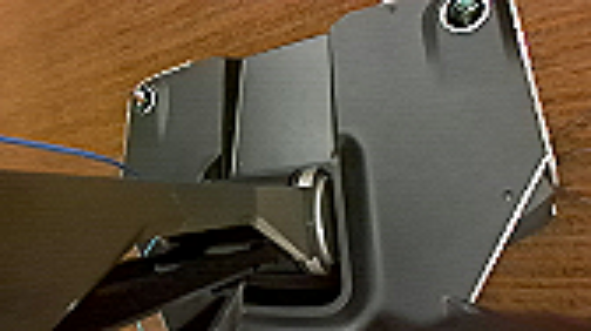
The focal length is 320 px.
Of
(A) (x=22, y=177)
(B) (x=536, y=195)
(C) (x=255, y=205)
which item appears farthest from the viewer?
(B) (x=536, y=195)

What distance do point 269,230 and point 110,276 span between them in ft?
0.43

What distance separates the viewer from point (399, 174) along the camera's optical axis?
1.291ft

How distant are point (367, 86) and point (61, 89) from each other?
39.89 inches

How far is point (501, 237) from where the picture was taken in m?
0.33

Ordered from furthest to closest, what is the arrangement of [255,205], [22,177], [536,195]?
1. [536,195]
2. [255,205]
3. [22,177]

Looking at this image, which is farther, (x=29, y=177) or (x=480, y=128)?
(x=480, y=128)

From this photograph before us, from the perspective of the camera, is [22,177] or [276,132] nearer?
[22,177]

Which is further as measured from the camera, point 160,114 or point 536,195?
point 160,114

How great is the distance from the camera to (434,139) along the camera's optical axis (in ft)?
1.28

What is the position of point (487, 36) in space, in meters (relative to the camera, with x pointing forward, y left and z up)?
(0.389, -0.236, 0.158)

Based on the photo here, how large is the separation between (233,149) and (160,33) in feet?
1.81

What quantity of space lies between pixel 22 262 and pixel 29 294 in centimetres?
1.6

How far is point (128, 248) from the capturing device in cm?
19.3

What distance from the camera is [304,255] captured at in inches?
14.27

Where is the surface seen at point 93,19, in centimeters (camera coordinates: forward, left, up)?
(99.3, 63.0, 45.8)

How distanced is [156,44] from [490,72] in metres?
0.82

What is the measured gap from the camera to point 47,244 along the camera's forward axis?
6.64 inches

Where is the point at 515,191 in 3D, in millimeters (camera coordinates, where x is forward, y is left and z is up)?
(348, -241, -29)

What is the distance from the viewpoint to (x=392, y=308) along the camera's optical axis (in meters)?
0.37

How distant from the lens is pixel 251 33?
774mm

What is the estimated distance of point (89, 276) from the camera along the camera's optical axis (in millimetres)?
182

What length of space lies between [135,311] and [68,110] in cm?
105.4
